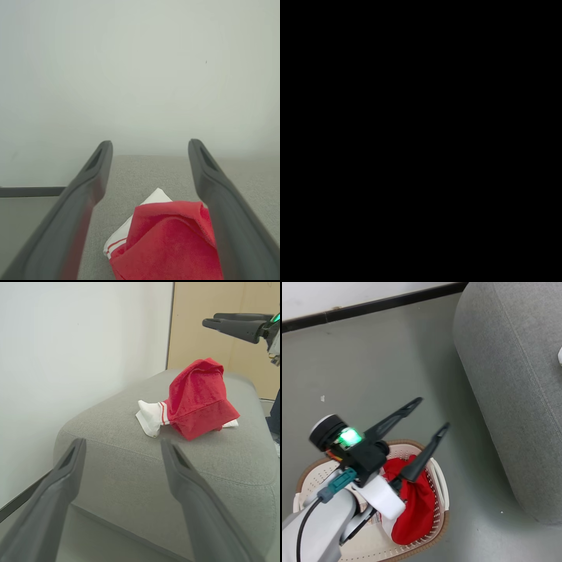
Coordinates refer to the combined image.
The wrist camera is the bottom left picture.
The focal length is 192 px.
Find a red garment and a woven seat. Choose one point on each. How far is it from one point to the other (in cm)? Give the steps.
Red garment: pixel (197, 399), depth ~ 36.2 cm
Woven seat: pixel (228, 457), depth ~ 36.4 cm
Gap in the image plane ~ 12.5 cm
Depth gap = 36.4 - 36.2 = 0.2 cm
Total distance = sqrt(gap in the image plane**2 + depth gap**2) = sqrt(12.5**2 + 0.2**2) = 12.5 cm
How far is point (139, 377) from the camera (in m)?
1.351
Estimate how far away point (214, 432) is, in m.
0.423
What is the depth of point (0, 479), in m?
0.593
